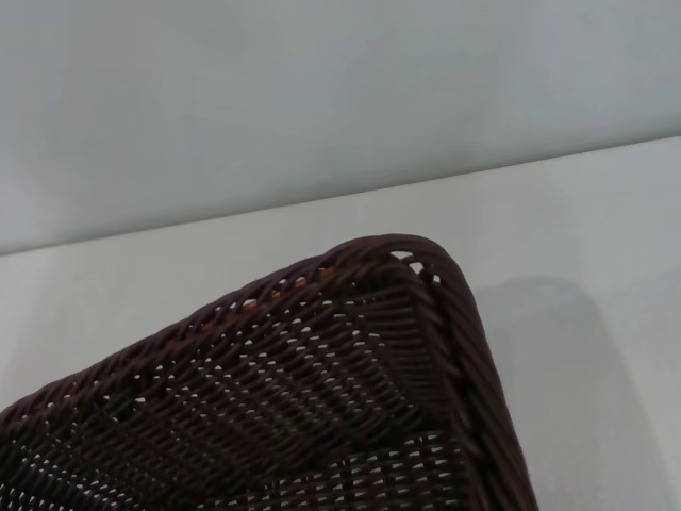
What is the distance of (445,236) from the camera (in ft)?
1.41
